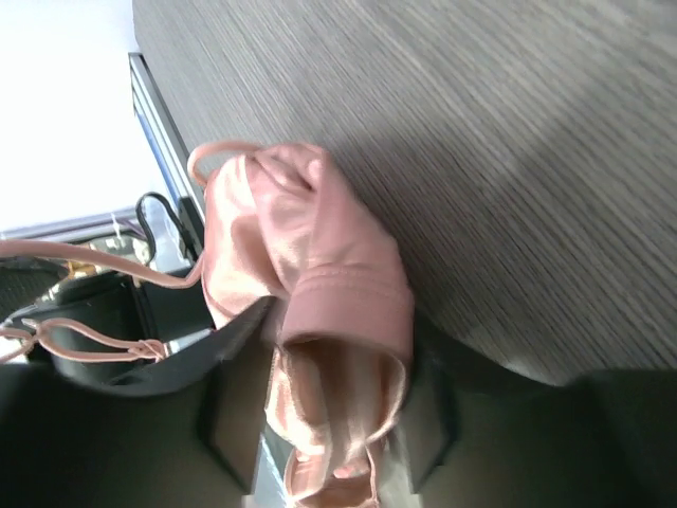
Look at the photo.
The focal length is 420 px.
The surface at (628, 129) appears at a camera distance of 84 mm.
The camera sees the surface at (537, 168) at a depth of 102 mm.
Looking through the camera, the surface at (529, 179) is about 105 mm away.
The surface at (614, 199) lies at a distance from the surface at (537, 168) of about 19 mm.
Along the camera's viewing axis, the surface at (172, 224) is 427 mm out.
The distance between the lens and the surface at (614, 199) is 90 mm.
The surface at (296, 328) lies at roughly 105 mm from the camera.
